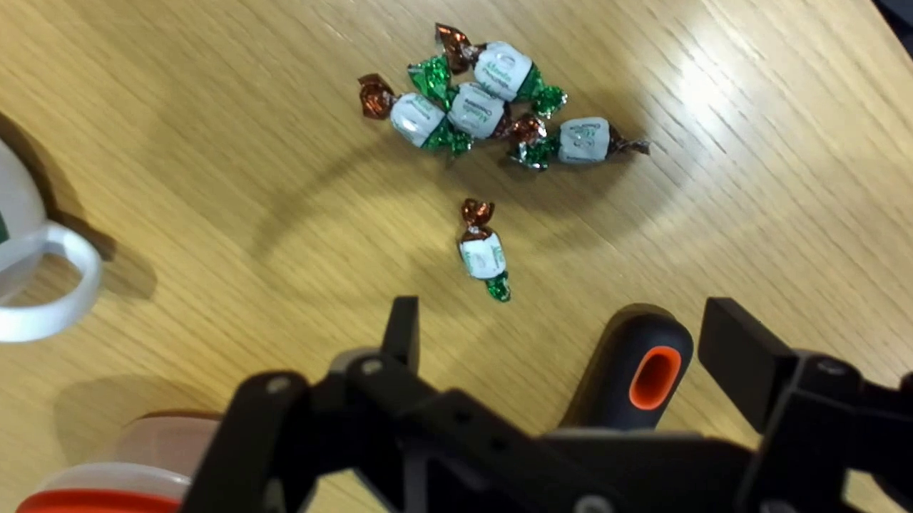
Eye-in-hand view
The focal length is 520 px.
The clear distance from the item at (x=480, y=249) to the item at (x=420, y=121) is 1.0 inches.
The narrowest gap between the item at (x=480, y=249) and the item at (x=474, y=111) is 1.3 inches.
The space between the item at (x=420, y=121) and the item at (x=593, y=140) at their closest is 0.8 inches.
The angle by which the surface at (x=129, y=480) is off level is 80°.
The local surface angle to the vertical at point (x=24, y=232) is 6°.
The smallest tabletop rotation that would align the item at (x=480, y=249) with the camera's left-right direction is 75°.
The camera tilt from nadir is 25°.
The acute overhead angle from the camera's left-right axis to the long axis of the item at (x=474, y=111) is 34°.
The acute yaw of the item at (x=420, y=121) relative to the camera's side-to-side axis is 31°.
